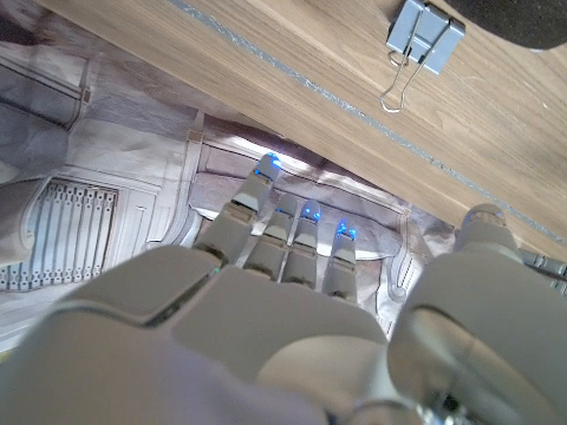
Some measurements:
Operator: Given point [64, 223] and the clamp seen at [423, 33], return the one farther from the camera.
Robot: It's point [64, 223].
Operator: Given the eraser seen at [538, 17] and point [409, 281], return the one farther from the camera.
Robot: It's point [409, 281].
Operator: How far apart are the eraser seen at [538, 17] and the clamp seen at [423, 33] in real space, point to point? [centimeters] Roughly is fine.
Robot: About 8 cm.
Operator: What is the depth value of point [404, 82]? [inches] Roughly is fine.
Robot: Around 11 in.
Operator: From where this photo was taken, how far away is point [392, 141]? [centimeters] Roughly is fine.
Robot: Maybe 40 cm.
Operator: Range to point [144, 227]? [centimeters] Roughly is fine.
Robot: 56 cm or so.
